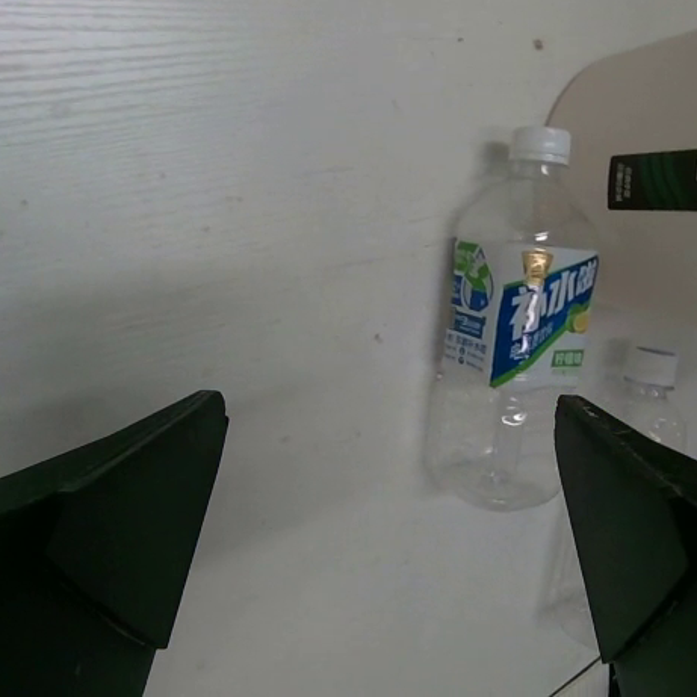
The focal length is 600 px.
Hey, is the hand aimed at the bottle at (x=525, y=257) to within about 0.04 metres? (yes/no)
No.
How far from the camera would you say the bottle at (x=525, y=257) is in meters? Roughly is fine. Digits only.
0.28
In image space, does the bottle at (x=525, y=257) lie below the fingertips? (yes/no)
No.
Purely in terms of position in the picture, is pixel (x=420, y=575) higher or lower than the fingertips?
Lower.
